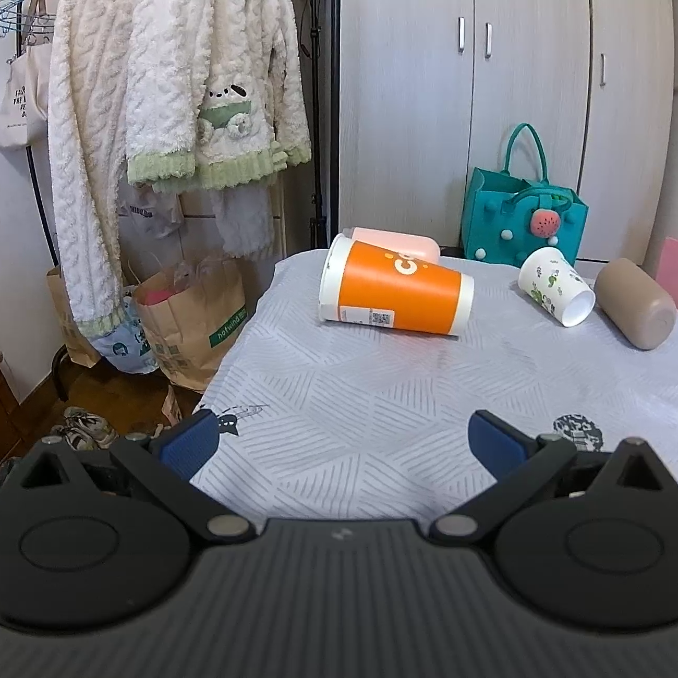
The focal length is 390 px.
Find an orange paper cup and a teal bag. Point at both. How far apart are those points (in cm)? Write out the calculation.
Orange paper cup: pixel (367, 283), depth ~ 34.2 cm
Teal bag: pixel (504, 229), depth ~ 81.9 cm
Gap in the image plane ~ 39.4 cm
Depth gap = 81.9 - 34.2 = 47.7 cm
Total distance = sqrt(gap in the image plane**2 + depth gap**2) = sqrt(39.4**2 + 47.7**2) = 61.9 cm
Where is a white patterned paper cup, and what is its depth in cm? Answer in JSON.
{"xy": [547, 278], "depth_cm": 39.4}
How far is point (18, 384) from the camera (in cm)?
97.5
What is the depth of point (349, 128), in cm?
89.7
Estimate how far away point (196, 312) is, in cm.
96.7
